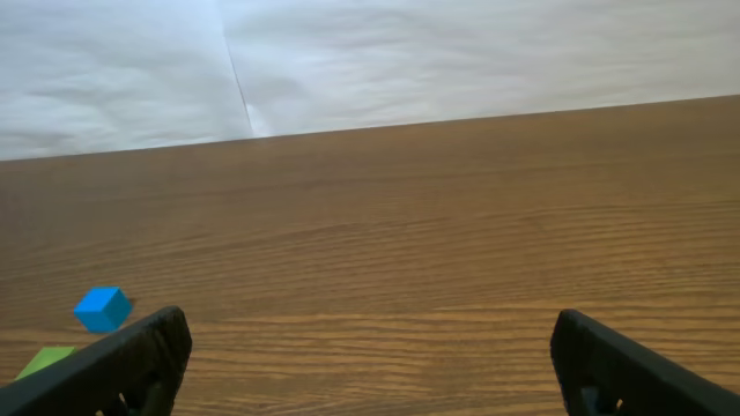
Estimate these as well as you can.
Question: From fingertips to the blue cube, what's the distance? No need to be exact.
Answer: 31 cm

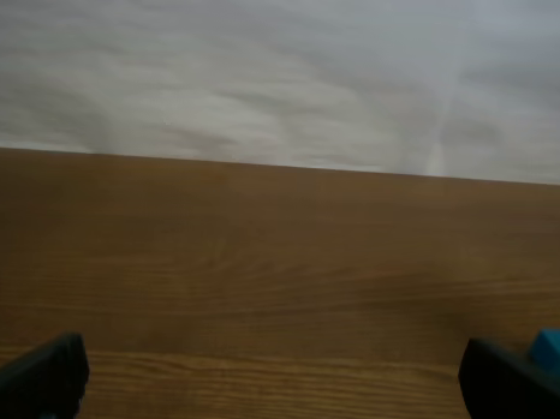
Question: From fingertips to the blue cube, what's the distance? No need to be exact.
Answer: 31 cm

